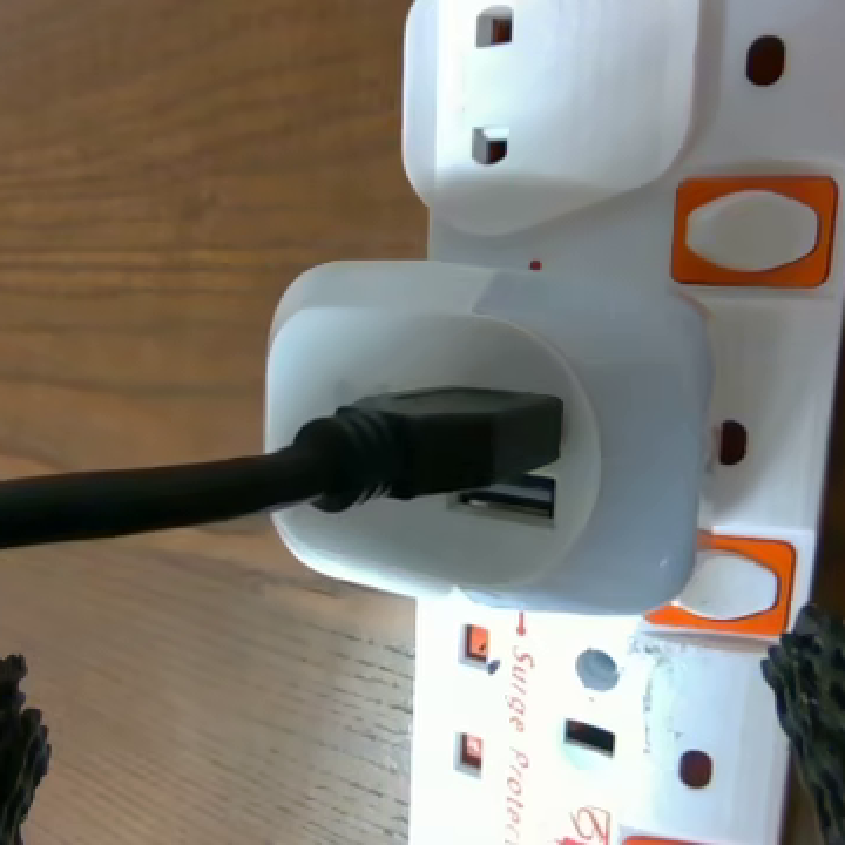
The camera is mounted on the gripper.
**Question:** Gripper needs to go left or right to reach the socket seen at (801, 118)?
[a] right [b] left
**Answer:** [a] right

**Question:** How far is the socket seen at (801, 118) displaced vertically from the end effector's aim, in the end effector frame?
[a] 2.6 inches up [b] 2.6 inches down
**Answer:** [a] 2.6 inches up

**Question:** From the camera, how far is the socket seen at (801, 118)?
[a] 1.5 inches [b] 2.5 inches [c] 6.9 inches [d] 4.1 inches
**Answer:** [d] 4.1 inches

